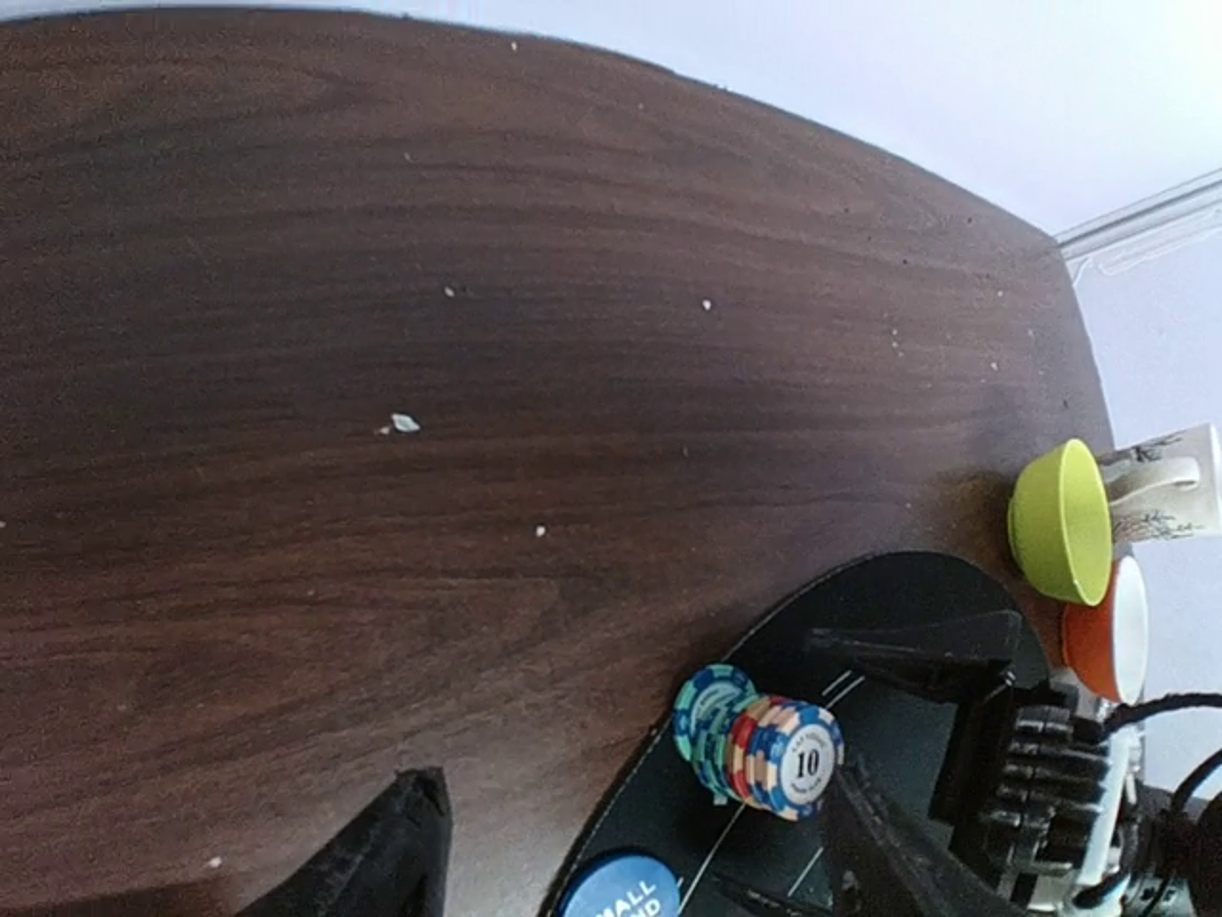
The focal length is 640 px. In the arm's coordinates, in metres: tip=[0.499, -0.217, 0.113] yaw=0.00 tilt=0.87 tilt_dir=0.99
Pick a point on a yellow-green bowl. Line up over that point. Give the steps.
Yellow-green bowl: at (1058, 505)
Spot straight below the gripper: (452, 727)
Gap right in the image: about 0.336 m
Gap up in the image: about 0.096 m
Image right, in the arm's axes = (cos(yaw), sin(yaw)) = (cos(0.00), sin(0.00)) = (1.000, 0.000)
Image up, in the arm's axes = (-sin(yaw), cos(yaw)) = (0.000, 1.000)
Move = gap right * image right + gap up * image up = 0.336 * (1.000, 0.000) + 0.096 * (0.000, 1.000) = (0.336, 0.096) m
New position = tip + move = (0.499, -0.217) + (0.336, 0.096) = (0.835, -0.121) m
Length of the move = sqrt(0.336^2 + 0.096^2) = 0.349 m
Lined up already (within 0.02 m)? 0.349 >= 0.02, so no
